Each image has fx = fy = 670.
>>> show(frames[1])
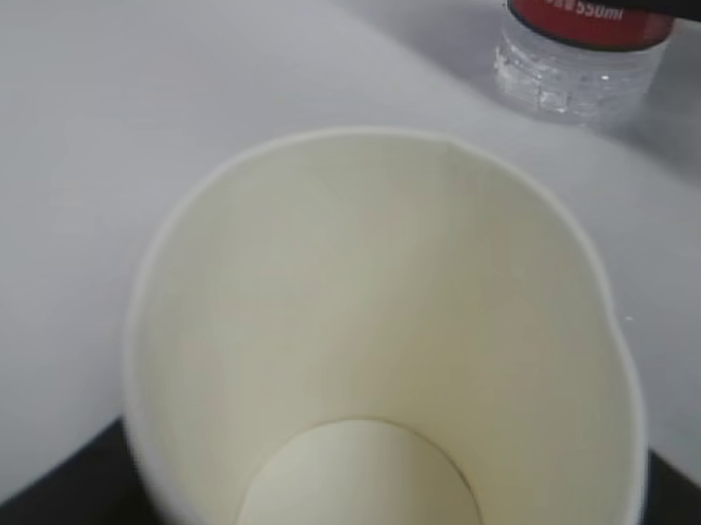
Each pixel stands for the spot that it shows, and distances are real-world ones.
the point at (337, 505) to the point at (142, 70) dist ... 19 cm
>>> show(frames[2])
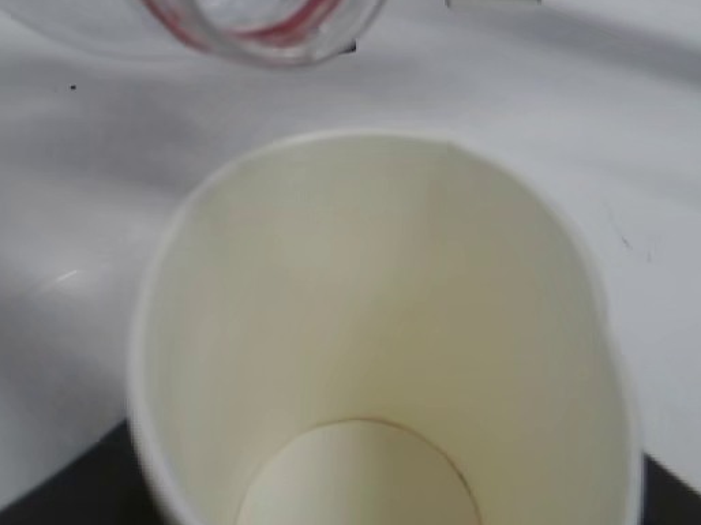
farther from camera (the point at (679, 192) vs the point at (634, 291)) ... The point at (679, 192)
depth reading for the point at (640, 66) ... 35 cm
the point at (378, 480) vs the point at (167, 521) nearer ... The point at (167, 521)
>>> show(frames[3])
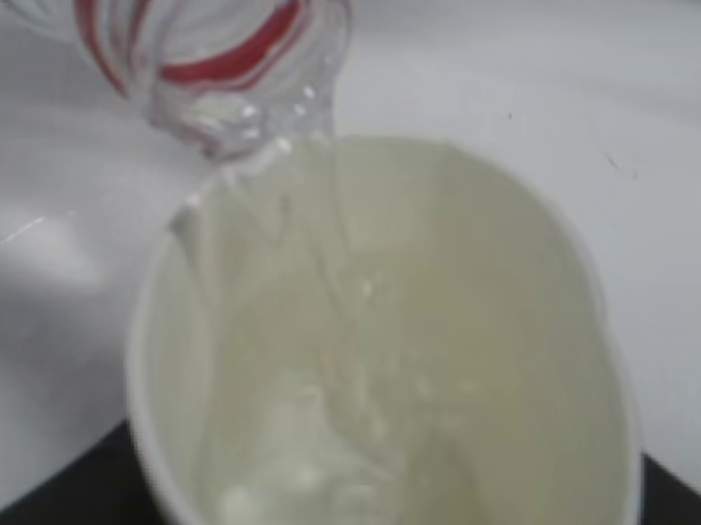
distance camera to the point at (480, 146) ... 26 cm
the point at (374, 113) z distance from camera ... 27 cm
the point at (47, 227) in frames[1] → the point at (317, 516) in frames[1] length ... 12 cm
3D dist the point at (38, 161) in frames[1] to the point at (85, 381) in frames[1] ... 9 cm
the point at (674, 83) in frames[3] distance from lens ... 30 cm
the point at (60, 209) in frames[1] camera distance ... 21 cm
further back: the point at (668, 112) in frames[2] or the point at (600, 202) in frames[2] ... The point at (668, 112) in frames[2]
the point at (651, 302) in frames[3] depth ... 23 cm
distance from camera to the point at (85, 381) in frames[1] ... 17 cm
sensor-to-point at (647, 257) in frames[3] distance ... 24 cm
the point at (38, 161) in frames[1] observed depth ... 22 cm
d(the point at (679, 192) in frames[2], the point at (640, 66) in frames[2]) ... 10 cm
